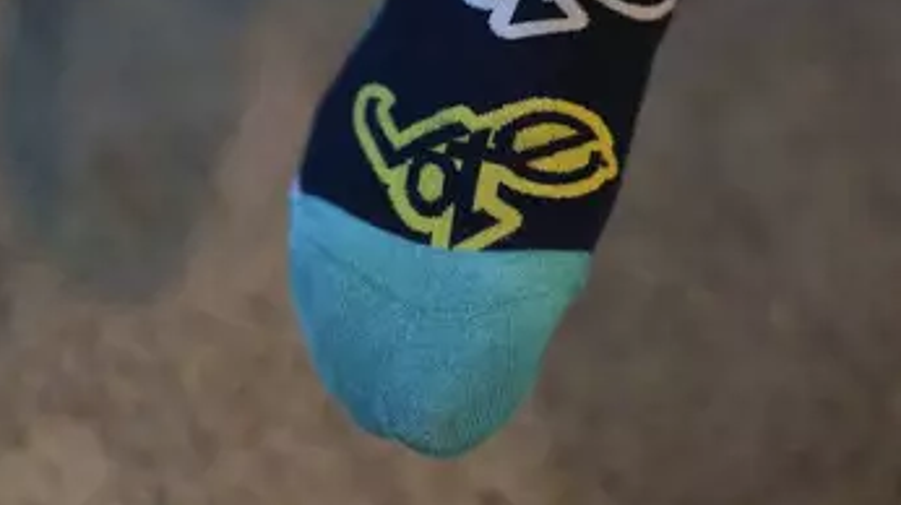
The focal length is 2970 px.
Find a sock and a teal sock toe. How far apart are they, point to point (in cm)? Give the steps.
Sock: pixel (493, 113), depth ~ 87.1 cm
Teal sock toe: pixel (423, 326), depth ~ 85.8 cm
Difference in the image plane ~ 6.5 cm
Depth difference = 87.1 - 85.8 = 1.3 cm
Straight-line distance = sqrt(difference in the image plane**2 + depth difference**2) = sqrt(6.5**2 + 1.3**2) = 6.6 cm
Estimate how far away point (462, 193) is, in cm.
86.3
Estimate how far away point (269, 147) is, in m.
1.03
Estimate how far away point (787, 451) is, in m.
0.97
